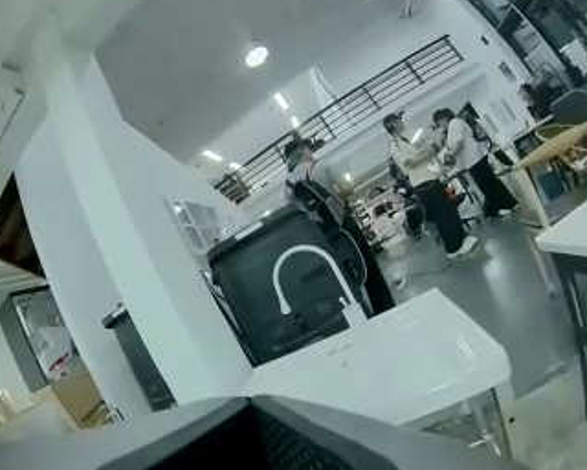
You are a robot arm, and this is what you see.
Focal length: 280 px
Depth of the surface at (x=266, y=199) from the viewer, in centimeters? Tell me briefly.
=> About 588 centimetres.
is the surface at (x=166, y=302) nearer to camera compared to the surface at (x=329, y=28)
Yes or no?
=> Yes.
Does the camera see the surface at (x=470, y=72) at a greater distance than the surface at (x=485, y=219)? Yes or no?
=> Yes.
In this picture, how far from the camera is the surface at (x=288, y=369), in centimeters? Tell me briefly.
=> Approximately 86 centimetres.
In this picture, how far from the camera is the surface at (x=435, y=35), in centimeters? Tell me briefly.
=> I'd estimate 544 centimetres.
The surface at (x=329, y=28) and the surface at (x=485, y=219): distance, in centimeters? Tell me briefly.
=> That's roughly 523 centimetres.
